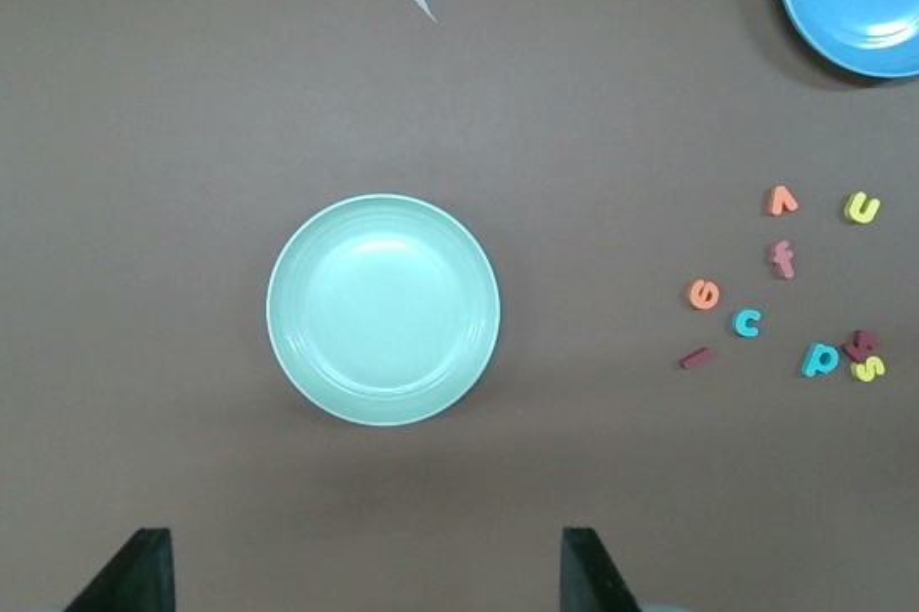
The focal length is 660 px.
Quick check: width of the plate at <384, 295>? About 197 mm.
